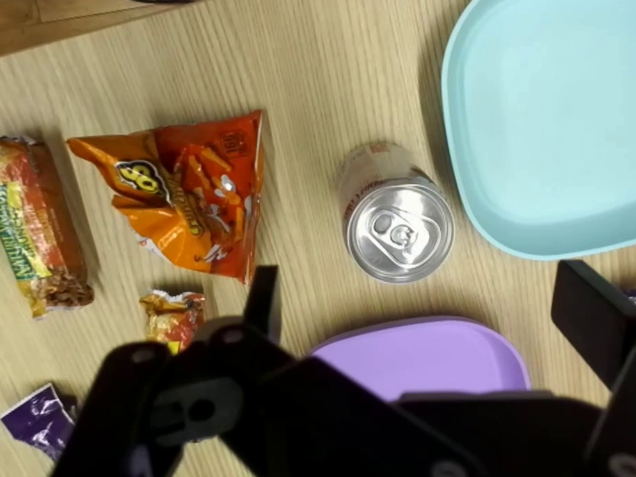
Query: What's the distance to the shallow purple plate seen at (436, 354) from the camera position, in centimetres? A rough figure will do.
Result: Around 39 centimetres
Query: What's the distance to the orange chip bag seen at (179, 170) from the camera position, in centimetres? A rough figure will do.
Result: Around 30 centimetres
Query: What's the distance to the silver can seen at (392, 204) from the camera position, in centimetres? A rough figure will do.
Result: Around 24 centimetres
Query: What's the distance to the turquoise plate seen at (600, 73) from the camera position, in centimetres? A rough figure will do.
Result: Around 33 centimetres
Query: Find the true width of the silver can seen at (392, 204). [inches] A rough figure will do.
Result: Around 2 inches
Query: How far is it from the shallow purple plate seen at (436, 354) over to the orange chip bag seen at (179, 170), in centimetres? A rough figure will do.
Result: Around 23 centimetres
